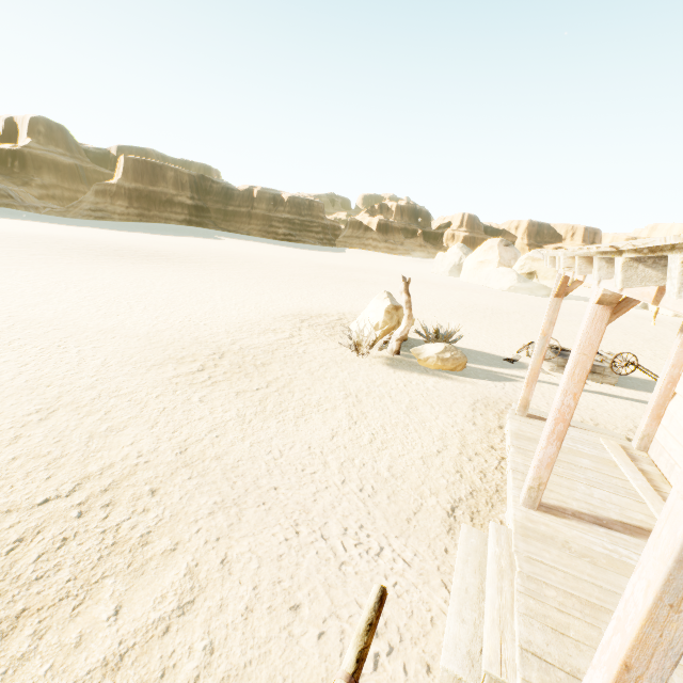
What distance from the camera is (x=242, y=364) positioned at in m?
8.20

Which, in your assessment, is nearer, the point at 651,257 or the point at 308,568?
the point at 651,257

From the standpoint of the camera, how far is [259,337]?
1037 centimetres

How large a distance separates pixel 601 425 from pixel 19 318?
48.5 feet

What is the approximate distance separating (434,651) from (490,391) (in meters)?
6.53

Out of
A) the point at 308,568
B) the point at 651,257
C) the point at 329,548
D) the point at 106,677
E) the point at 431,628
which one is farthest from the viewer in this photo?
the point at 329,548

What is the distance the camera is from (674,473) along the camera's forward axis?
15.7 ft

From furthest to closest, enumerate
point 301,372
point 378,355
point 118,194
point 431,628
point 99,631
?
point 118,194 → point 378,355 → point 301,372 → point 431,628 → point 99,631

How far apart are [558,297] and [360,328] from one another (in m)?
5.77

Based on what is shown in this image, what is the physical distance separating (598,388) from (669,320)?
27899mm

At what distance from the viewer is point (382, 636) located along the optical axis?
9.46 feet

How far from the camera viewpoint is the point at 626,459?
17.2ft

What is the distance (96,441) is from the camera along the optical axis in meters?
4.84

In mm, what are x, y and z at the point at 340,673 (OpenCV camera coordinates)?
(-3, 1709, 1756)

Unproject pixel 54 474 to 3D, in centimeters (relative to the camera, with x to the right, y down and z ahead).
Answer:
(-349, 162, 416)

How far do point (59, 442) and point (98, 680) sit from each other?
3.35 metres

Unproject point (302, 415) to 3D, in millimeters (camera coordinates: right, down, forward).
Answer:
(-711, 1353, 6230)

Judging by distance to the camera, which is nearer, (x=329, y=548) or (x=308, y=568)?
(x=308, y=568)

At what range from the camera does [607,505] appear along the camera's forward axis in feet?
13.8

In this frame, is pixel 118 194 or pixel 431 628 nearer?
pixel 431 628

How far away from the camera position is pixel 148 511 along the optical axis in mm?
3807

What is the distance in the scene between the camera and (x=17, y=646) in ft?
8.27

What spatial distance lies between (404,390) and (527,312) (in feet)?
62.2
